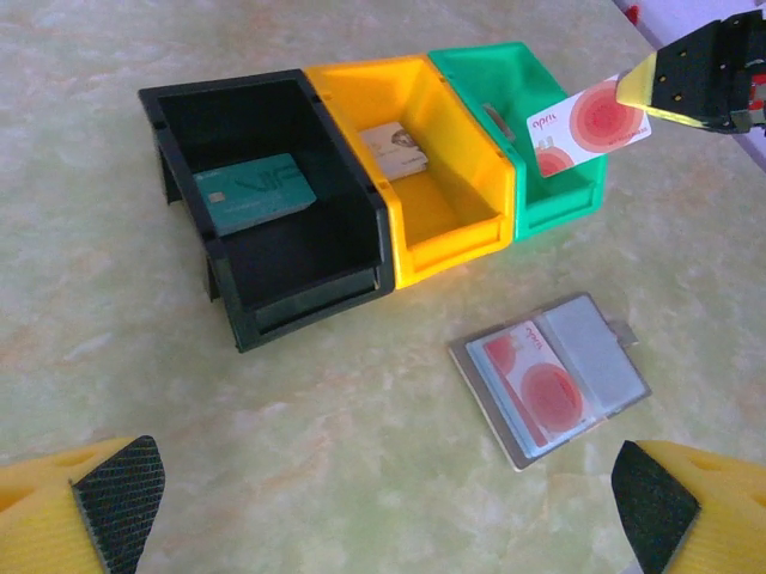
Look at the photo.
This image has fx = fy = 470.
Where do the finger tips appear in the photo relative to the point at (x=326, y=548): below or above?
above
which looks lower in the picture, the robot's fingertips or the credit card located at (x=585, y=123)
the robot's fingertips
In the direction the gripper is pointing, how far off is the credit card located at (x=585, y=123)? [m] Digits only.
0.309
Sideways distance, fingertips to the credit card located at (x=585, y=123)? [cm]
right: 14.9
